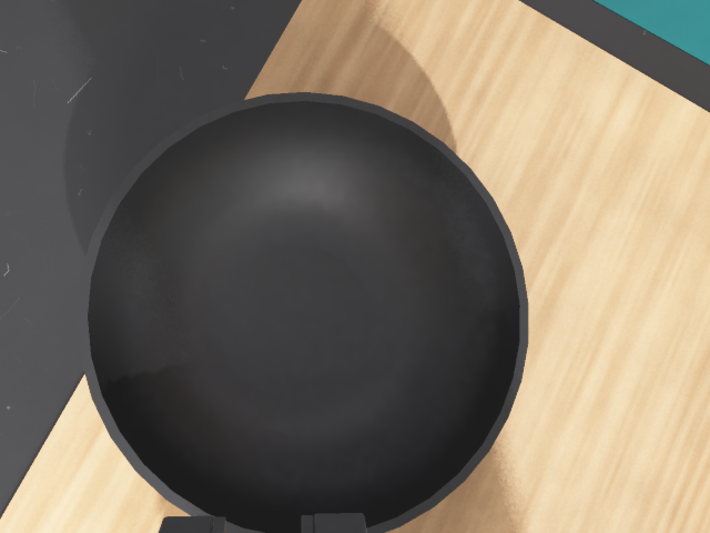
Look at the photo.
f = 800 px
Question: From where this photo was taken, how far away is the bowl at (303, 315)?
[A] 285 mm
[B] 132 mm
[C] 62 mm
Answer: [A] 285 mm

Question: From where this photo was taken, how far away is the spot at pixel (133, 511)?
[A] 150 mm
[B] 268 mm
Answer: [B] 268 mm

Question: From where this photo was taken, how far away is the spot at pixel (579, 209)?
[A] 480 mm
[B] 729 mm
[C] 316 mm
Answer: [C] 316 mm

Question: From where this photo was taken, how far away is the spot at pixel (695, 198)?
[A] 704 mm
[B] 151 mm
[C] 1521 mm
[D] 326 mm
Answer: [D] 326 mm

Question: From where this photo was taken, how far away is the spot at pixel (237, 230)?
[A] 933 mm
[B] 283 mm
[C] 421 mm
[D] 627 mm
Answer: [B] 283 mm

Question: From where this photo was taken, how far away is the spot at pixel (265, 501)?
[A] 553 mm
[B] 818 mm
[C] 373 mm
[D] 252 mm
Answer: [D] 252 mm

